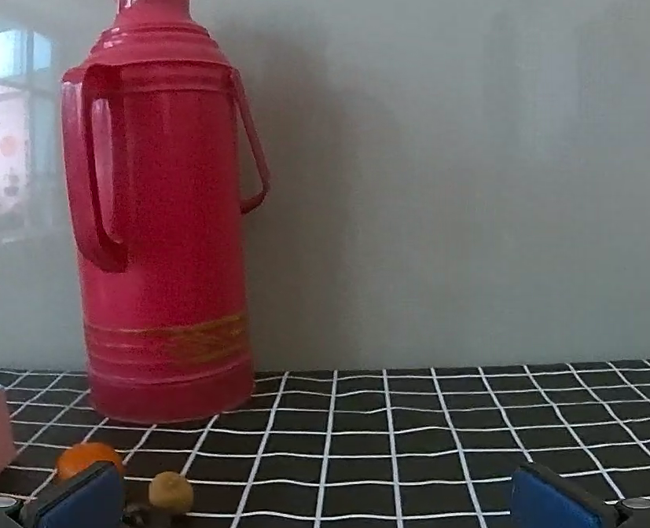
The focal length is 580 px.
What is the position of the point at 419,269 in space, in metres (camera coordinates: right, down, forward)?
(0.093, 0.004, 0.578)

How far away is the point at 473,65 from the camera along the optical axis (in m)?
0.556

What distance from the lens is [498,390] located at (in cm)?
50.0

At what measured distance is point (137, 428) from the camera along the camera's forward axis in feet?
1.433

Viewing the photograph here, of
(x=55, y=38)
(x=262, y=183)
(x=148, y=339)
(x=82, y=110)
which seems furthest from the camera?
(x=55, y=38)

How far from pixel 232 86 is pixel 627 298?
1.469 feet

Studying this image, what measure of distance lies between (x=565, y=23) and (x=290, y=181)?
1.097 ft

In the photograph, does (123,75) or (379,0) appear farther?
(379,0)

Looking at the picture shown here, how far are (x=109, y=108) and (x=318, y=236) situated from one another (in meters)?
0.245

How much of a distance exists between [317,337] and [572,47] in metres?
0.404

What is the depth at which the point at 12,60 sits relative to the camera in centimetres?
57.6

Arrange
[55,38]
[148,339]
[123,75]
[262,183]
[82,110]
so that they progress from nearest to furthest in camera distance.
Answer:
[82,110]
[123,75]
[148,339]
[262,183]
[55,38]

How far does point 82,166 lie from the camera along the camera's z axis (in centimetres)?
39.1

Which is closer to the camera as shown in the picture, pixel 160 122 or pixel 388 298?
pixel 160 122

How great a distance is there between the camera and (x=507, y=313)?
57.8 centimetres

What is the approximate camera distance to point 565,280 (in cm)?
57.2

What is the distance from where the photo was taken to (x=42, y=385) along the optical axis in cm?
53.3

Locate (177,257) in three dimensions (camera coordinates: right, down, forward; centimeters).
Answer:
(-11.4, -0.6, 44.6)

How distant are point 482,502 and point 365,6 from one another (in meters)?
0.466

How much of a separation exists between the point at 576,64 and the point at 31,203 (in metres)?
0.600

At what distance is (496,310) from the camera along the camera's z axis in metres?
0.578

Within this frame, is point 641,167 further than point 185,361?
Yes

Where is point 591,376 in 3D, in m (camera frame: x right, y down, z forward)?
(0.259, 0.104, 0.522)
